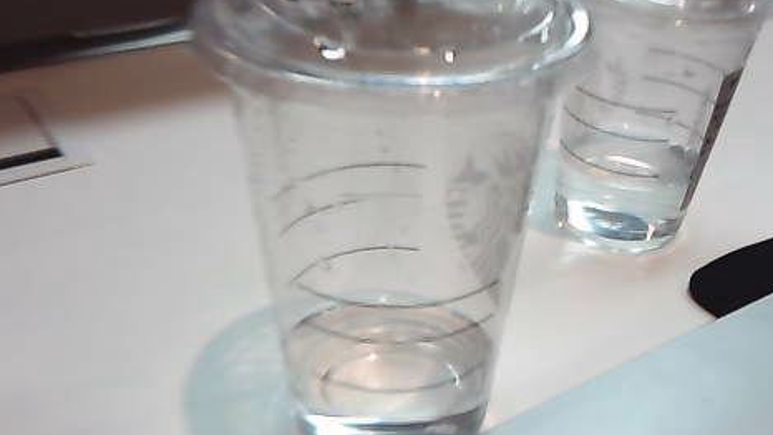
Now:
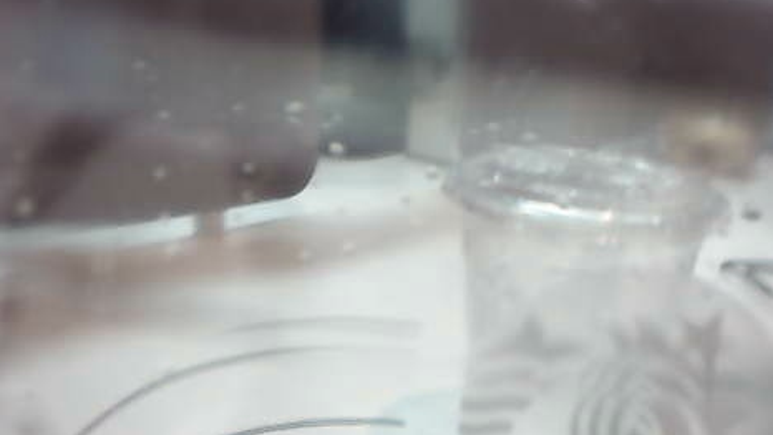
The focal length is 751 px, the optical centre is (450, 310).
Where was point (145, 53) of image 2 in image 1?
out of view
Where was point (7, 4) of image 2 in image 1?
out of view
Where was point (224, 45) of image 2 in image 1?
out of view
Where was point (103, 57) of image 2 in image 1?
out of view
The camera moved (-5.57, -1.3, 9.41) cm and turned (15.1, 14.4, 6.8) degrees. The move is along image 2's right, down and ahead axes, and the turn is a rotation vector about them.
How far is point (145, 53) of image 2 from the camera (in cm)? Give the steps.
In image 1: out of view, so can't triangulate
Depth by eye ≈ 46.9 cm
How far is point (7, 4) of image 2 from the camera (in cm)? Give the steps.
In image 1: out of view, so can't triangulate
Depth by eye ≈ 39.6 cm
